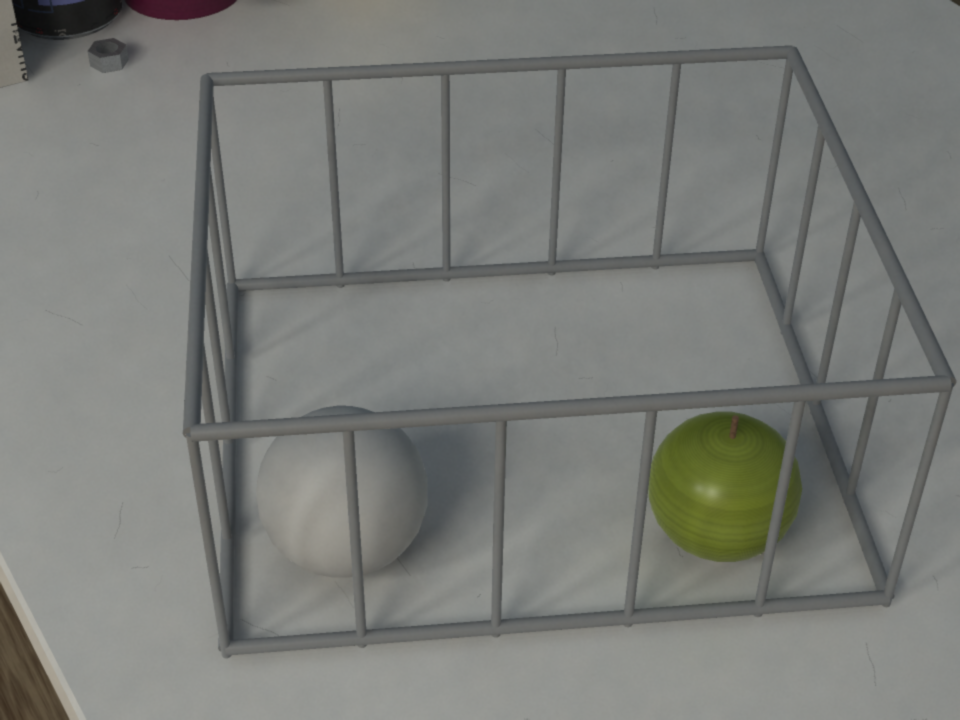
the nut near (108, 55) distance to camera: 896 mm
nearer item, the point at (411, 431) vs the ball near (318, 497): the ball near (318, 497)
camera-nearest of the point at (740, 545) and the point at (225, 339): the point at (740, 545)
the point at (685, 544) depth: 617 mm
